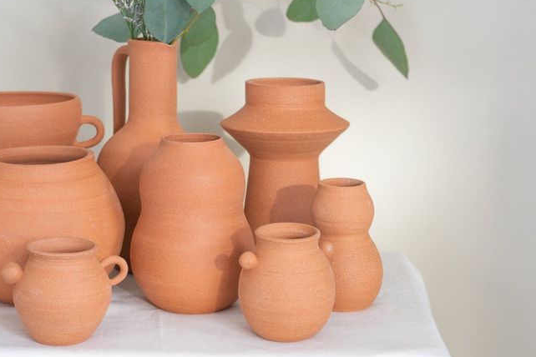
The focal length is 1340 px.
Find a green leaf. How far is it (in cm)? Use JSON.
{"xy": [164, 3], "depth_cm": 126.3}
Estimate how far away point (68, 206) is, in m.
1.167
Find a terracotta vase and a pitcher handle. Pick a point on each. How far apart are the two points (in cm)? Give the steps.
Terracotta vase: at (140, 120), depth ≈ 129.0 cm
Pitcher handle: at (119, 86), depth ≈ 134.8 cm
Difference in the image plane ≈ 4.2 cm
Depth difference = 134.8 - 129.0 = 5.8 cm
Total distance = √(difference in the image plane² + depth difference²) = √(4.2² + 5.8²) = 7.2 cm
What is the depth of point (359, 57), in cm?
148.7
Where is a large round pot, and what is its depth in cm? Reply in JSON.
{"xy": [29, 209], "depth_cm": 115.8}
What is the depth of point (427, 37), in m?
1.468
